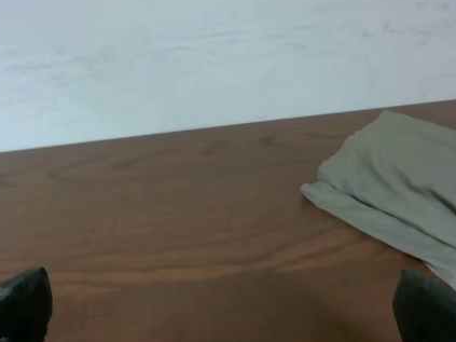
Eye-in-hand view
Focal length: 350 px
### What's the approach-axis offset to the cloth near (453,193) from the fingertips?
25.4 cm in the pointing direction.

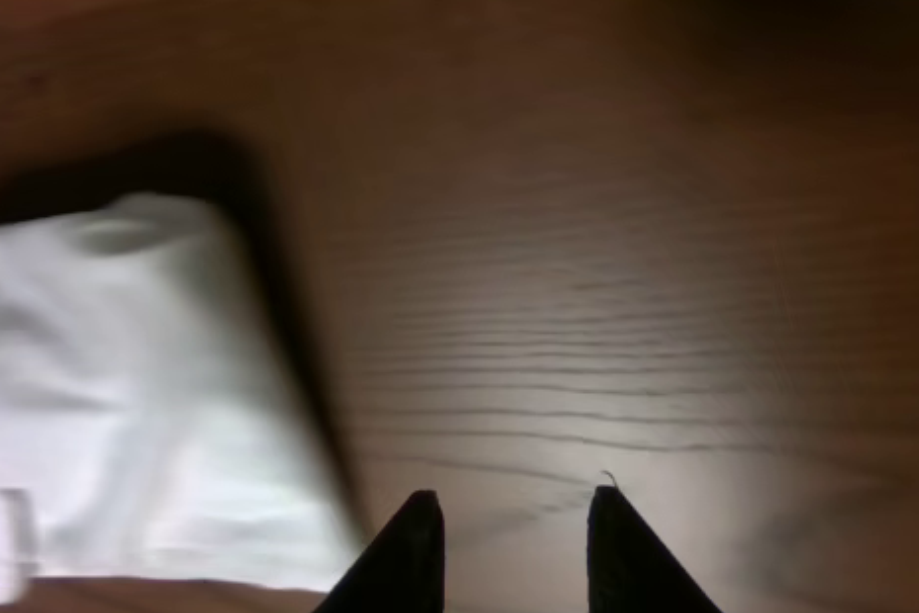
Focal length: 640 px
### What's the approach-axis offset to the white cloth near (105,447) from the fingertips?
10.0 cm in the pointing direction.

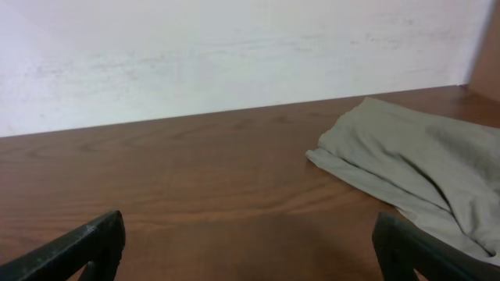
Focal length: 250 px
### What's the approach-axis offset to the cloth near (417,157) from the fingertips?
25.4 cm in the pointing direction.

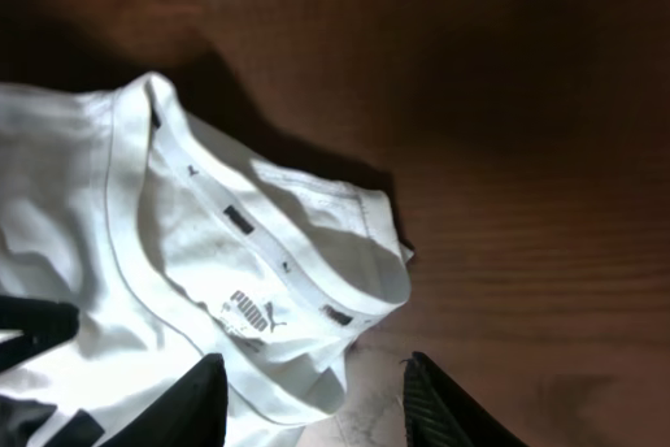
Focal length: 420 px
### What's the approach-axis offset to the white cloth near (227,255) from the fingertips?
8.1 cm in the pointing direction.

